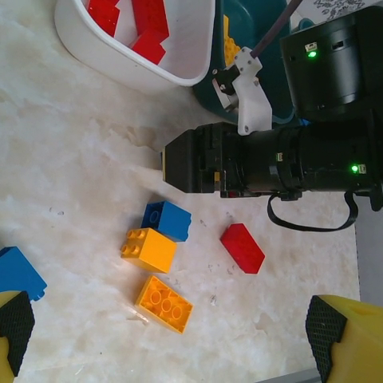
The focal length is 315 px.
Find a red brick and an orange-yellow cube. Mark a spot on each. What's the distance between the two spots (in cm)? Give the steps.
Red brick: pixel (242, 248), depth ≈ 40.0 cm
Orange-yellow cube: pixel (149, 250), depth ≈ 29.6 cm
Gap in the image plane ≈ 11.3 cm
Depth gap = 40.0 - 29.6 = 10.4 cm
Distance = √(gap in the image plane² + depth gap²) = √(11.3² + 10.4²) = 15.4 cm
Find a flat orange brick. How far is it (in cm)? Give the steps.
Location: (165, 303)
Opposite edges: (157, 318), (174, 290)
Size in pixels = √((174 - 157)² + (318 - 290)²) = 33 px
Actual size ≈ 3.2 cm
Distance from the camera = focal length · actual size / size in pixels = 315 · 3.2 / 33 = 30.5 cm
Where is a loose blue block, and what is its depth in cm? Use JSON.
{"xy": [7, 273], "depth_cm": 21.7}
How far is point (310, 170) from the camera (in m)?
0.239
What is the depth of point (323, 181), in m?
0.236
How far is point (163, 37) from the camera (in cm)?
36.2
